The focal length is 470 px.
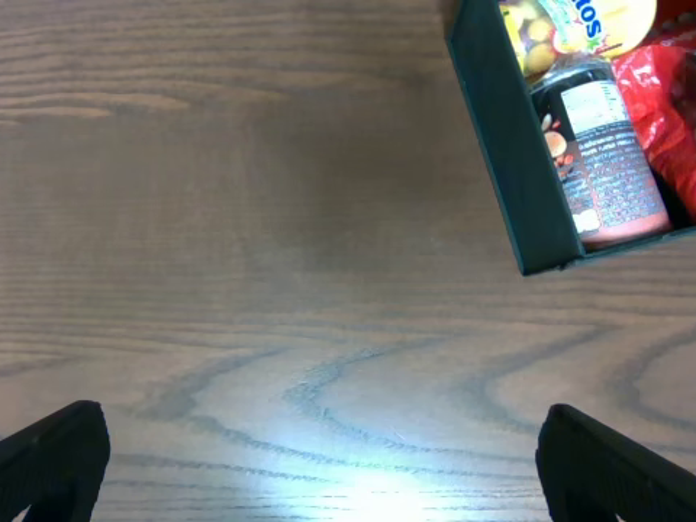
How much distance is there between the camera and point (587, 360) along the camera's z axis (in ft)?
1.04

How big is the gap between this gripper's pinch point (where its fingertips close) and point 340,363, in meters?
0.23

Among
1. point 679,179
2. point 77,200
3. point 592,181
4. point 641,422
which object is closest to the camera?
point 592,181

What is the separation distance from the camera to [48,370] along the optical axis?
0.32 metres

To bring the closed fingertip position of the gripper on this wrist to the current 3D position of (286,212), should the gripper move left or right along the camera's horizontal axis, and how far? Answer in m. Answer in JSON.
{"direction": "left", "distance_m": 0.037}

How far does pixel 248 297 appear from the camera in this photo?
1.065 feet

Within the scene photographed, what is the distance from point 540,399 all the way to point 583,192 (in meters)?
0.14

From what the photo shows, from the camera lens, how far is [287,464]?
310 millimetres

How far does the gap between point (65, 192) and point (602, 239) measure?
356mm

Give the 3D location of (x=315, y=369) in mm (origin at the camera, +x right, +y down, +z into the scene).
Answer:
(-23, 73, 318)

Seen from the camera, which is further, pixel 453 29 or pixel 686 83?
pixel 453 29

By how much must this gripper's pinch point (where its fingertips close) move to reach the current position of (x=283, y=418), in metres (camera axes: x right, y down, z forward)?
(-0.037, 0.072, 0.219)

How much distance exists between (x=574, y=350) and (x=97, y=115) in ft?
1.24

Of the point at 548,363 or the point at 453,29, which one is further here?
the point at 453,29

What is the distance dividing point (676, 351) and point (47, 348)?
428mm

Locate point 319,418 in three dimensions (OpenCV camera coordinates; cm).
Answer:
(-1.9, 10.5, 31.4)

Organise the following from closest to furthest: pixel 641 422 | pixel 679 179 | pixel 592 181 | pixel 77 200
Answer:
pixel 592 181
pixel 679 179
pixel 641 422
pixel 77 200

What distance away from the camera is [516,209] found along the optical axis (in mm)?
312

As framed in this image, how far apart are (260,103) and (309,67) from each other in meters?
0.04

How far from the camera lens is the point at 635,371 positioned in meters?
0.32

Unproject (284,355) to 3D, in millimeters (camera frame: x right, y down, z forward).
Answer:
(-44, 65, 319)

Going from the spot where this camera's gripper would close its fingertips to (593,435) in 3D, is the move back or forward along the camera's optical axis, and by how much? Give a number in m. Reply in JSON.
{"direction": "back", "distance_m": 0.017}

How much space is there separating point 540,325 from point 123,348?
28.5 centimetres

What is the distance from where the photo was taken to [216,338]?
0.32 meters

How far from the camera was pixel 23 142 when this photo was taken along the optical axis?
0.34 metres

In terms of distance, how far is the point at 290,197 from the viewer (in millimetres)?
333

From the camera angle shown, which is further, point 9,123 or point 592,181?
point 9,123
